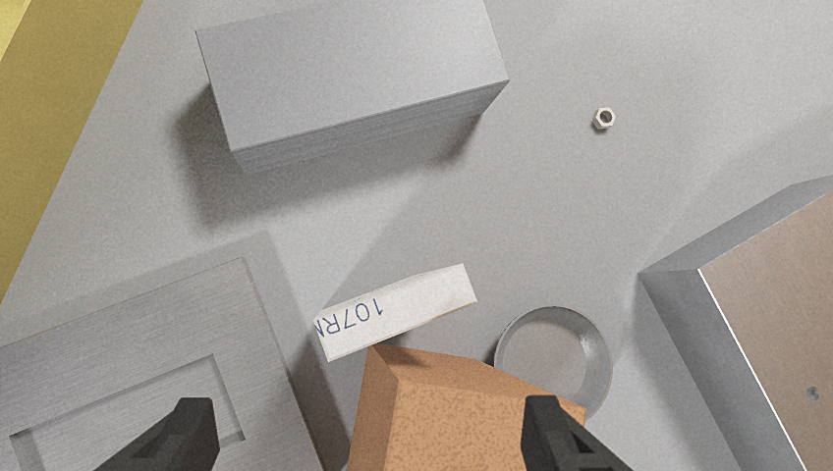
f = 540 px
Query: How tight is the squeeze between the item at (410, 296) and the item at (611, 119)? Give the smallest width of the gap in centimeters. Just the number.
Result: 12
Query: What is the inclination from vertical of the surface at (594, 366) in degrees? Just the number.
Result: 39
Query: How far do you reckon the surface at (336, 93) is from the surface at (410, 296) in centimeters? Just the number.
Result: 10
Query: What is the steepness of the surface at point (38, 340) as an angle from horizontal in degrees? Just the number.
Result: 0
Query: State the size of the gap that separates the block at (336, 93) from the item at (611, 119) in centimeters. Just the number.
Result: 6
